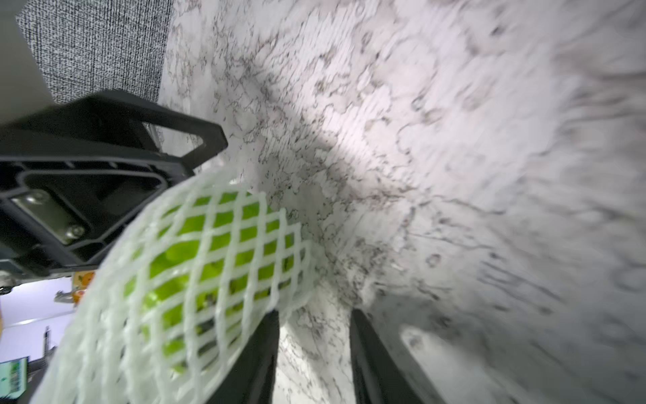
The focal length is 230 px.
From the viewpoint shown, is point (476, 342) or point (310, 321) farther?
point (310, 321)

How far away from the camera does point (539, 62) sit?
2.57 inches

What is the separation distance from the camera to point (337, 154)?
0.120 m

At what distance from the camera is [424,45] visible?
90 mm

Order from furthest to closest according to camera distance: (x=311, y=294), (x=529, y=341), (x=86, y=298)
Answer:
(x=311, y=294), (x=86, y=298), (x=529, y=341)

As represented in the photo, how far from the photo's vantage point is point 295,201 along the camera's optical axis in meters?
0.142

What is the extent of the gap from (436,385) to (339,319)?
1.78 inches

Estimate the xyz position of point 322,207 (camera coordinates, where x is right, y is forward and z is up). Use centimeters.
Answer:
(0.4, 12.5, -0.6)

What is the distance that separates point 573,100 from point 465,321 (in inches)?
2.66

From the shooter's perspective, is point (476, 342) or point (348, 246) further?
point (348, 246)

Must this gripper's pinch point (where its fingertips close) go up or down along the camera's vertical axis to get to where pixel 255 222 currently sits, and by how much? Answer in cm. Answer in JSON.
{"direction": "up", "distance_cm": 4.0}

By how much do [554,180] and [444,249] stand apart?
0.035 metres

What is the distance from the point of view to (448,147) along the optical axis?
0.082 meters

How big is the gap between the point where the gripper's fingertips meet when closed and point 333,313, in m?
0.024

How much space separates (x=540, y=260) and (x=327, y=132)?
0.098 m

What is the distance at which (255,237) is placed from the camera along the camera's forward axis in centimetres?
10.1

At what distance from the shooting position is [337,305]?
115 mm

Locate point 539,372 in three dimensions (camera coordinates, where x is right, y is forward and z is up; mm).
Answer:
(63, 63, -46)

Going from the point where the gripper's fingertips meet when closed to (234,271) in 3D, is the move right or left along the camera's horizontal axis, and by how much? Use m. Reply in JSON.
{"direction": "left", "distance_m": 0.033}

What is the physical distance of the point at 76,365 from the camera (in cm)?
8.8

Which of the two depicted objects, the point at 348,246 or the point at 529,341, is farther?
the point at 348,246

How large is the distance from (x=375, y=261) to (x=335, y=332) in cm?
4.3

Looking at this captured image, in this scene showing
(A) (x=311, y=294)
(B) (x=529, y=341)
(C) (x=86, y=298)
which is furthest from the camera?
(A) (x=311, y=294)

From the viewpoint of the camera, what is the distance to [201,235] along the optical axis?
9.1cm

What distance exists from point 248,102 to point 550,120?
0.613 feet

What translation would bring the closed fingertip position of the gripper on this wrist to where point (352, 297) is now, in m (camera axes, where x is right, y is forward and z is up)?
(0.018, 0.013, 0.005)

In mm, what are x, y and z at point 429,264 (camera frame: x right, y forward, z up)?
(43, 85, -24)
